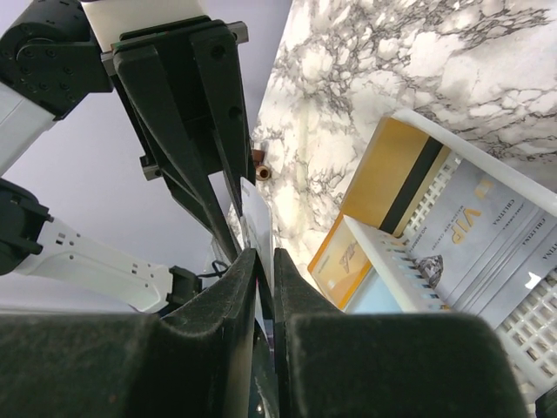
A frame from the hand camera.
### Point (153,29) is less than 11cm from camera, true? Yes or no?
no

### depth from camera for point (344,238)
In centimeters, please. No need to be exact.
34cm

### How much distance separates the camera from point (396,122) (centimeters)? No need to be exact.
26cm

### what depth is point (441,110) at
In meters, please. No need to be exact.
0.28m

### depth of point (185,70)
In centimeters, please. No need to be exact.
18cm

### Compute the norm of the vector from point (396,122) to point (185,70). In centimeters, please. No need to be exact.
16cm

